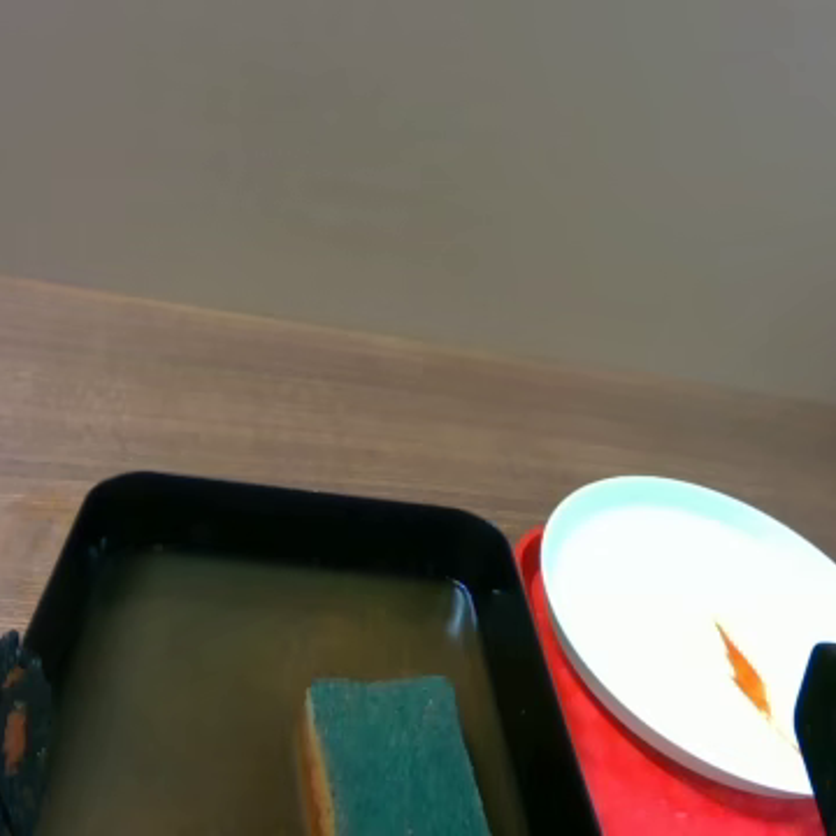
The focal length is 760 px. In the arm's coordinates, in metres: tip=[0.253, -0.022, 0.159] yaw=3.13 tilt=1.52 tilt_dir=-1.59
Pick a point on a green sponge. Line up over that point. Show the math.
Green sponge: at (388, 776)
Where the gripper would land: below the picture
Error right in the picture ≈ 0.022 m
Error up in the picture ≈ 0.089 m
Picture right, in the arm's axes = (cos(yaw), sin(yaw)) = (cos(3.13), sin(3.13)) = (-1.000, 0.012)
Picture up, in the arm's axes = (-sin(yaw), cos(yaw)) = (-0.012, -1.000)
Move = error right × picture right + error up × picture up = 0.022 × (-1.000, 0.012) + 0.089 × (-0.012, -1.000) = (-0.023, -0.089) m
New position = tip + move = (0.253, -0.022) + (-0.023, -0.089) = (0.230, -0.111) m
Length of the move = √((-0.023)² + (-0.089)²) = 0.092 m
Lined up to begin with (within 0.02 m)? 0.092 ≥ 0.02, so no
